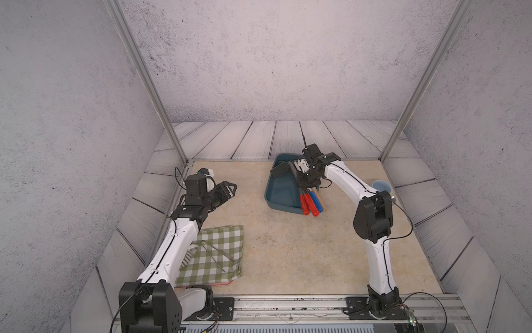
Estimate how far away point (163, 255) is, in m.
0.461
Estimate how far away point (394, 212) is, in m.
1.007
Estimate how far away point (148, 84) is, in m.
0.897
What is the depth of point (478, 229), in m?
0.696
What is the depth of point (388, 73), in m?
0.899
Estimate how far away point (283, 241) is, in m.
0.919
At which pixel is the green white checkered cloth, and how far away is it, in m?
(217, 260), 0.859 m
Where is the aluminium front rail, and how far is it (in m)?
(427, 307), 0.765 m
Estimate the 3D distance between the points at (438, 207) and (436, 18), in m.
0.711
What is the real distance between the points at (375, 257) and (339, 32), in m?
0.797
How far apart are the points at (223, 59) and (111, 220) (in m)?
0.730
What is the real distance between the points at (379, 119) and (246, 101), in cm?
68.4
